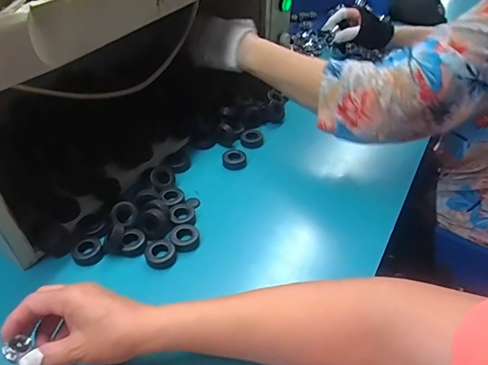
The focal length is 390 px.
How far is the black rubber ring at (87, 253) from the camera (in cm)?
48.7
